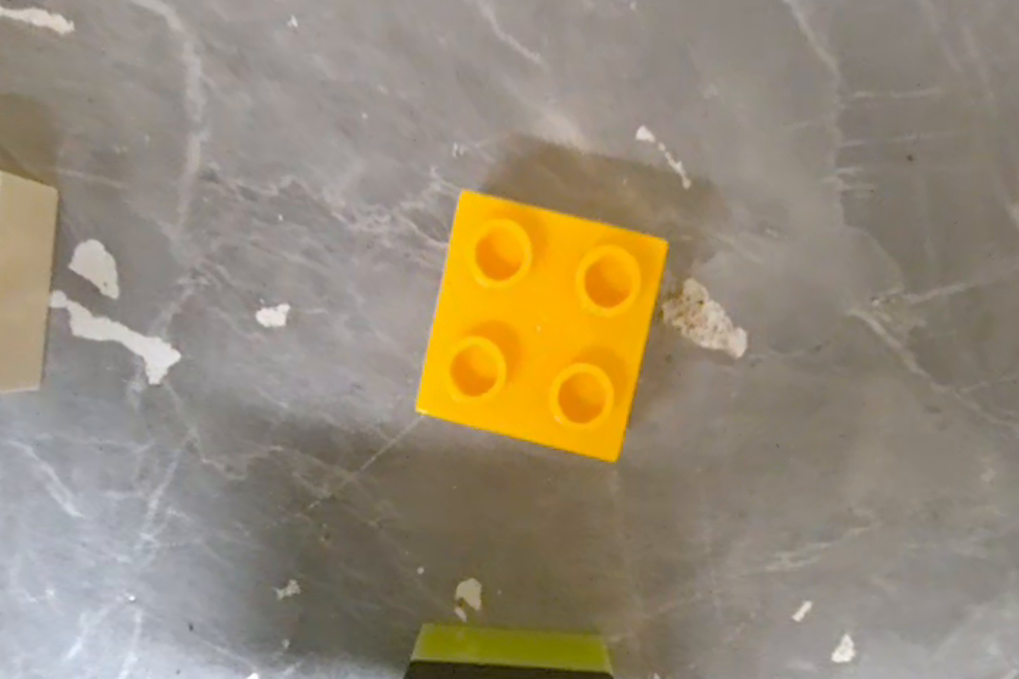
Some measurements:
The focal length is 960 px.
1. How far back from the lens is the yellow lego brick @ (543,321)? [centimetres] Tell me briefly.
The camera is 14.5 cm from the yellow lego brick @ (543,321).
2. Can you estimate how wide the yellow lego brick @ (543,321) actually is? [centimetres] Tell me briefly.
Something like 3.1 cm.
